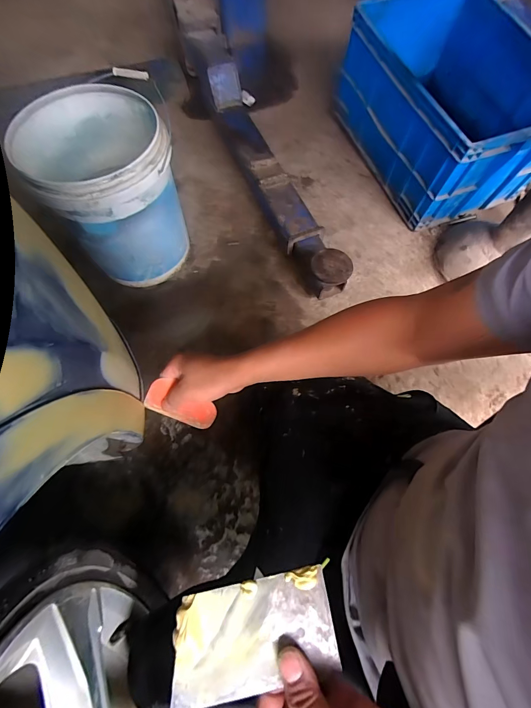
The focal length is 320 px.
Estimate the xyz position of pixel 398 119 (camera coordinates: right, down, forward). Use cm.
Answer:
(35.5, -62.5, 83.4)

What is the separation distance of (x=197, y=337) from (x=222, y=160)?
0.624 metres

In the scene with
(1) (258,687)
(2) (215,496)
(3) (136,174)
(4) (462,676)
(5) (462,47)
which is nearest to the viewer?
(4) (462,676)

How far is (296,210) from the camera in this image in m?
0.879

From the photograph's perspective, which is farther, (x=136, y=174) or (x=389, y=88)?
(x=389, y=88)

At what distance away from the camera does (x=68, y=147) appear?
2.528ft

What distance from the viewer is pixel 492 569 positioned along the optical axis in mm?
210

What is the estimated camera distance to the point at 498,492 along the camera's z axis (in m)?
0.229

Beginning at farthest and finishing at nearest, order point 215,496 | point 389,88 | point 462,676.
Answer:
1. point 389,88
2. point 215,496
3. point 462,676

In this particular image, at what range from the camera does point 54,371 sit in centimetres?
23.3

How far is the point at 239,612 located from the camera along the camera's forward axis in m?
0.259

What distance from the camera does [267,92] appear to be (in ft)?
3.882

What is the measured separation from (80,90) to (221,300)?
1.764ft

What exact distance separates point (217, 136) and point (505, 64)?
35.71 inches

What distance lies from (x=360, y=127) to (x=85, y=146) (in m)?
0.795

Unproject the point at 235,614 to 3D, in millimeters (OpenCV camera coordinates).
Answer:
(-23, 201, 259)

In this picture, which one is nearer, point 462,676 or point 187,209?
point 462,676

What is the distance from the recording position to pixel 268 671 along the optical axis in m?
0.254

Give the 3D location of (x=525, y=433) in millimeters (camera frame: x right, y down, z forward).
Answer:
(175, 53, 217)

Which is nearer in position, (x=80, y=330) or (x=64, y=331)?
(x=64, y=331)

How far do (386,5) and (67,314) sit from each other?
119.1cm

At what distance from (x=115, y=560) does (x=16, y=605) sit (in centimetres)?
19.6

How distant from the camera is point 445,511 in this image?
0.862 feet
